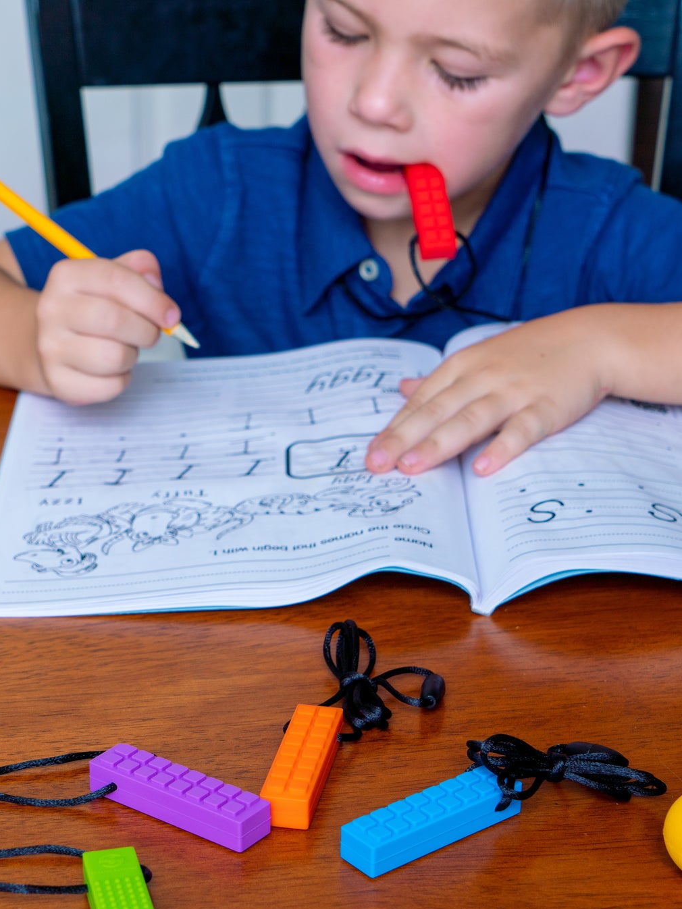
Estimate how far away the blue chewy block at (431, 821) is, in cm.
34.2
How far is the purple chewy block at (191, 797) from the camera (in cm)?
35.3
